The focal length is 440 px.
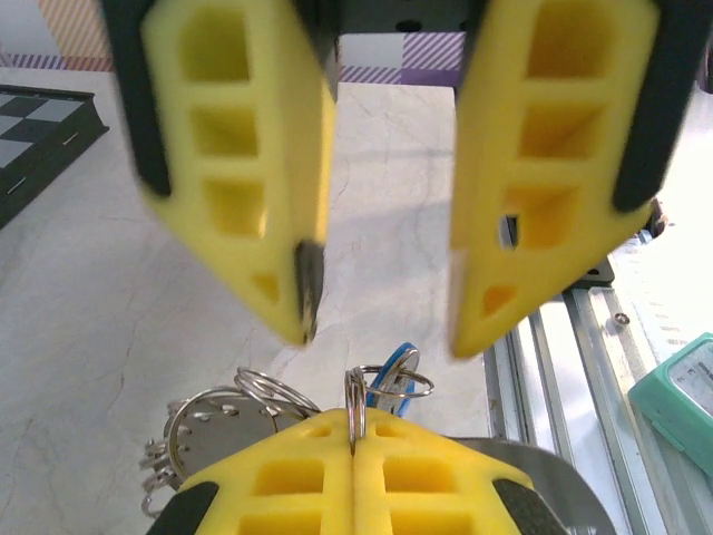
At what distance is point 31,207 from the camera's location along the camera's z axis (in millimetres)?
402

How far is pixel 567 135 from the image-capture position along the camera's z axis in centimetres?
6.4

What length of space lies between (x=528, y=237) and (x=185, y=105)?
57 mm

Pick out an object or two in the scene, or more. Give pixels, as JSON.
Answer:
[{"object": "looped chain", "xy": [212, 430]}, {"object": "keyring", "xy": [354, 401]}, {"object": "blue key", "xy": [391, 372]}]

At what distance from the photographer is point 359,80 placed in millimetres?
649

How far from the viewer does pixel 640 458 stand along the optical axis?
24.9cm

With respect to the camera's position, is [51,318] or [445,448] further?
[51,318]

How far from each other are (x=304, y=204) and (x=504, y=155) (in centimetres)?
3.5

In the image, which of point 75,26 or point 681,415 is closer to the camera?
point 681,415

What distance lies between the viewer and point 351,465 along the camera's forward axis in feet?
0.22

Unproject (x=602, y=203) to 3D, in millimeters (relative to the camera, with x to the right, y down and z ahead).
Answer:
(36, -9, 62)

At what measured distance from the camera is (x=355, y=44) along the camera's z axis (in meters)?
0.61

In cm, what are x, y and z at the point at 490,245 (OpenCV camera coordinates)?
(2.1, -0.4, 6.7)

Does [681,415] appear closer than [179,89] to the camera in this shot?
No

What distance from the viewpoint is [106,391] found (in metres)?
0.28

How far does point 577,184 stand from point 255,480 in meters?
0.06

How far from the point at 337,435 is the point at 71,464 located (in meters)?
0.24

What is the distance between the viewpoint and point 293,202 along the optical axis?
7.0 cm
